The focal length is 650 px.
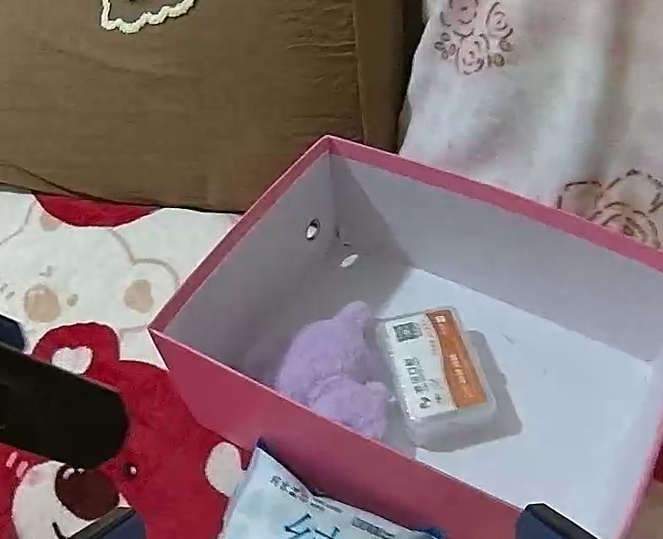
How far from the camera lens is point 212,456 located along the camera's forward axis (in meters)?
0.426

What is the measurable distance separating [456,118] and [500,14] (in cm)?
8.8

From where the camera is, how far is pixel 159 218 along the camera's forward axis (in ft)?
1.925

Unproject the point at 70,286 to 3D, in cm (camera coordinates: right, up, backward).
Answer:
(-23.0, -1.0, -54.7)

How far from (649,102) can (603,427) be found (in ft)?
0.726

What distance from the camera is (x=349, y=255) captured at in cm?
54.2

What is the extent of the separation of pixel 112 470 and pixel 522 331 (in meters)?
0.315

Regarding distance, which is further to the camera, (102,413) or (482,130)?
(482,130)

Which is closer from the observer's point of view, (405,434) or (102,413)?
(102,413)

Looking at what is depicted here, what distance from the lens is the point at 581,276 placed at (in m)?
0.430

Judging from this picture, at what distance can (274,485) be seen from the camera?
1.208ft

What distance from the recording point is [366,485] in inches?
13.73

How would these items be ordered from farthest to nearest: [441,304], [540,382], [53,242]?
[53,242], [441,304], [540,382]

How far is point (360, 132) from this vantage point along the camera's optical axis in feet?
1.674

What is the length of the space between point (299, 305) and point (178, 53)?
9.25 inches

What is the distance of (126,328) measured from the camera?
506mm

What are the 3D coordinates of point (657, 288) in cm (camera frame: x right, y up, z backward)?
(21.6, -0.7, -39.7)

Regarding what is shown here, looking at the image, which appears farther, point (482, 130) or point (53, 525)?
point (482, 130)

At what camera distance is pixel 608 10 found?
1.169 ft

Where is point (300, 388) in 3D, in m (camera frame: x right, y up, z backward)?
(-0.020, -0.077, -0.417)

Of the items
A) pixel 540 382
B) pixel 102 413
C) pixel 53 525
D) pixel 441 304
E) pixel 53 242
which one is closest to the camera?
pixel 102 413

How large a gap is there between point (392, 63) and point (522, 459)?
12.45 inches

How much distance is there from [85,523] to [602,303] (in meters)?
0.390
